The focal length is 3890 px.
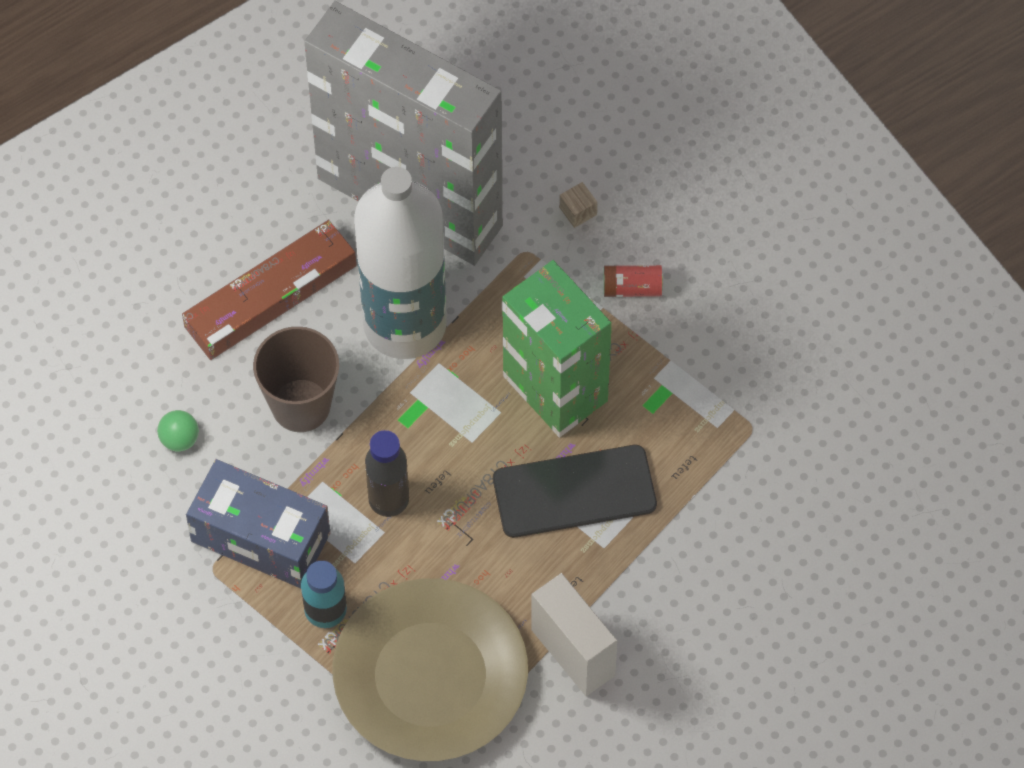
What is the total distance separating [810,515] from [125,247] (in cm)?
78.1

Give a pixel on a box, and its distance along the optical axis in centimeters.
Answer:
[269, 289], 406.9 centimeters

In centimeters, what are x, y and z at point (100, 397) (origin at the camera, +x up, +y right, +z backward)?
(-1.4, -42.9, -405.4)

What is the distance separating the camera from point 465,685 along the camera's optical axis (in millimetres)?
3910

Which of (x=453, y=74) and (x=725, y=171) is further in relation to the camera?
(x=725, y=171)

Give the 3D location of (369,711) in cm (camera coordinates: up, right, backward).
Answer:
(-32.7, -14.2, -389.0)

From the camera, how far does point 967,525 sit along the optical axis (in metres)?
3.990

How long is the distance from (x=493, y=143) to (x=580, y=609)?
486 mm

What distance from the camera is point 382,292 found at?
3.940m

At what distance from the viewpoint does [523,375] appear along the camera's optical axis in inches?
157.51

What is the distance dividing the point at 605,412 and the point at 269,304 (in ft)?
1.208

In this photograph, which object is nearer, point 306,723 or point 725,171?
point 306,723

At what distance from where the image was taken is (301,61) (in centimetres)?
422.7

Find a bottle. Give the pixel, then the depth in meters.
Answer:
(401, 266), 3.880 meters

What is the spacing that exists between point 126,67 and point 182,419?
4.165ft

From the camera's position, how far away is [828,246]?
4128mm

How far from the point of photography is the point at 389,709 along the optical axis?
153.49 inches

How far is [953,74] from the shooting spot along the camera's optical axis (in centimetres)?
516.1
